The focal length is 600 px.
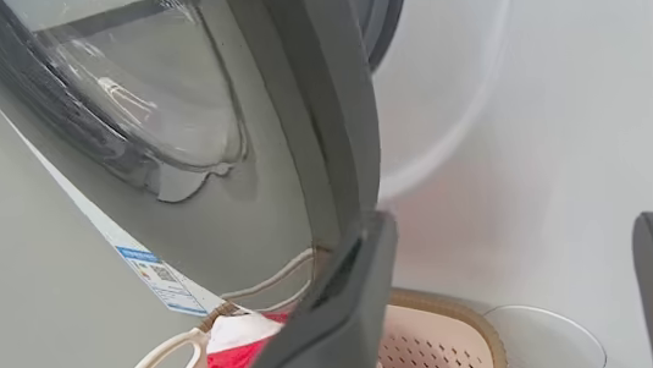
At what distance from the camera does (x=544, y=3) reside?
0.895ft

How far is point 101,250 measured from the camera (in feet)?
3.24

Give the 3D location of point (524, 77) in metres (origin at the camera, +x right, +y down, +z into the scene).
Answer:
(0.105, -0.057, 0.308)

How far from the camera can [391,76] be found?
0.39m

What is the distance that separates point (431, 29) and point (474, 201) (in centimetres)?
12.2

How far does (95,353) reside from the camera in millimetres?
821

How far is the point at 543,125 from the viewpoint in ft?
1.06

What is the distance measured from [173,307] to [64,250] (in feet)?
1.05

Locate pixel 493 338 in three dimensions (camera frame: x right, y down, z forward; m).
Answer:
(0.121, 0.115, 0.433)

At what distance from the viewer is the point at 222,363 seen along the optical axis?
527 millimetres

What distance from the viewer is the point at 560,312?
431 millimetres

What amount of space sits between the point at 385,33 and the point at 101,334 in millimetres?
631

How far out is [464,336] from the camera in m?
0.47

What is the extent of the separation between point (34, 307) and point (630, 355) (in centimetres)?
80.5

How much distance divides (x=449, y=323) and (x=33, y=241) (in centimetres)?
81.7

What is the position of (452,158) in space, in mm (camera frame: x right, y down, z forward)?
(79, -16, 377)

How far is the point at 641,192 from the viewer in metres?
0.32
